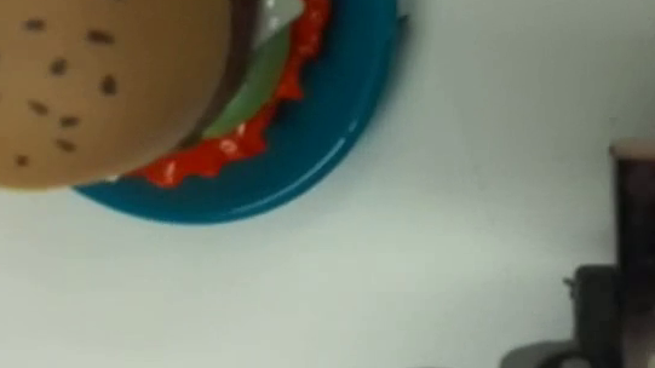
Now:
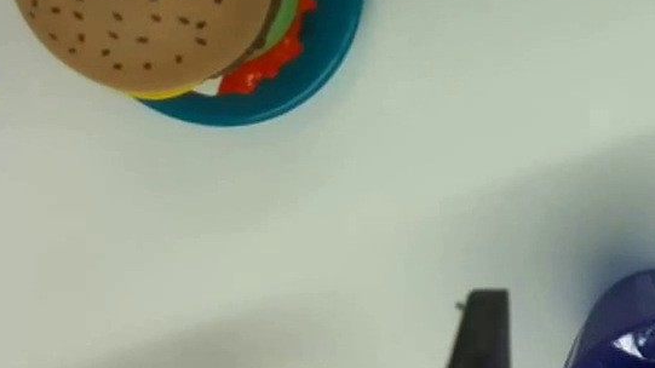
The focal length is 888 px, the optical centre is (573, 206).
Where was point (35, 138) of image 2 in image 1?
out of view
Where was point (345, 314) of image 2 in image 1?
out of view
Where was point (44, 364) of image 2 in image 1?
out of view
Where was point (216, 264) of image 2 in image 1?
out of view
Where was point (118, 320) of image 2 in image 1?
out of view
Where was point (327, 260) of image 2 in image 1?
out of view
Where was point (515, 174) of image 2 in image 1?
out of view
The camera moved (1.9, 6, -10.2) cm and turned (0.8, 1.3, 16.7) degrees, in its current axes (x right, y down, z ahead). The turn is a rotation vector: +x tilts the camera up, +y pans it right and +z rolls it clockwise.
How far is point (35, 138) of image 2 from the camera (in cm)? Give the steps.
Same point in image 1: out of view, so can't triangulate
Depth by eye ≈ 30.4 cm
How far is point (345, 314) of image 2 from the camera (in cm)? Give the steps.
Same point in image 1: out of view, so can't triangulate
Depth by eye ≈ 32.1 cm
